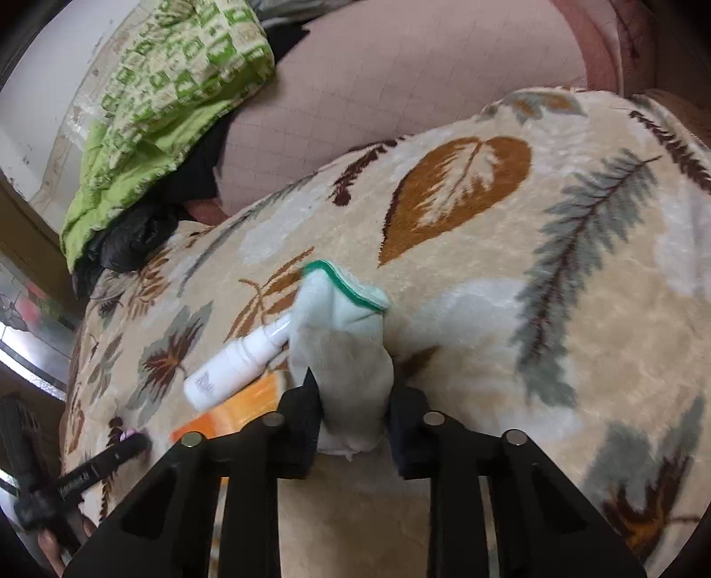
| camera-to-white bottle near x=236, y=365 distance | 0.159 meters |
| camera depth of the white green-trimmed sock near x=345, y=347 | 0.105 meters |
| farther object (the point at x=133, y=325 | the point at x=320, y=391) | the point at x=133, y=325 |
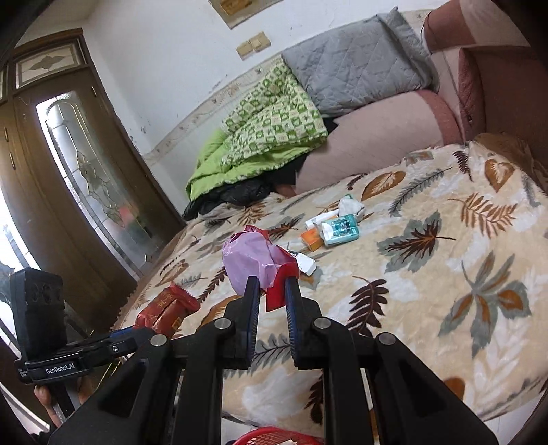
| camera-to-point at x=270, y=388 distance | 0.240 meters |
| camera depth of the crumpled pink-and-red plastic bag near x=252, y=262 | 0.127 meters |
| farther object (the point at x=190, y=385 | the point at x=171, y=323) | the point at x=171, y=323 |
